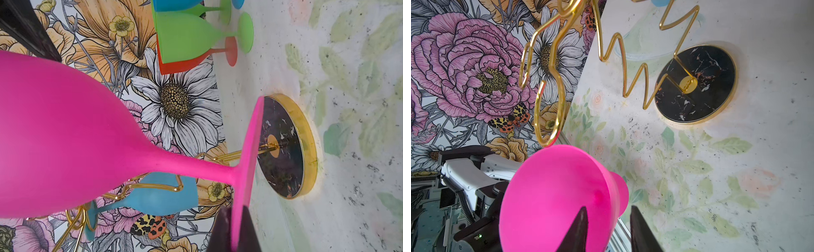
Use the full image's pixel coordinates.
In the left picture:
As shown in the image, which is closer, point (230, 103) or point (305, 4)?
point (305, 4)

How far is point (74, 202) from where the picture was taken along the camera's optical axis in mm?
112

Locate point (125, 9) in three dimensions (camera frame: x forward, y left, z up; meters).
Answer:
(0.663, 0.222, 0.324)

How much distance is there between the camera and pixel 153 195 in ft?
1.291

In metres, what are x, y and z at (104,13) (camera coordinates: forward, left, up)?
(0.654, 0.273, 0.306)

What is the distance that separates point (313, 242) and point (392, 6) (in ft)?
1.010

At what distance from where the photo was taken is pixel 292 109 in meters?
0.299

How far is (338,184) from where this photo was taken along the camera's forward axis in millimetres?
258

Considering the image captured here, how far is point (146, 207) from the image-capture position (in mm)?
400

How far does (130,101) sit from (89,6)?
275 mm

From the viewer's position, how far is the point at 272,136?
356 mm

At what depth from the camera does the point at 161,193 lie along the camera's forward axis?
1.287ft

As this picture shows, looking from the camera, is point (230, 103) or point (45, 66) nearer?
point (45, 66)

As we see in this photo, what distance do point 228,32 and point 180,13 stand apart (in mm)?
157

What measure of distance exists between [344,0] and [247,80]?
0.890ft

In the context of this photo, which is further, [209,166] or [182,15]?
[182,15]

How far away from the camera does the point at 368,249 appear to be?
236 millimetres
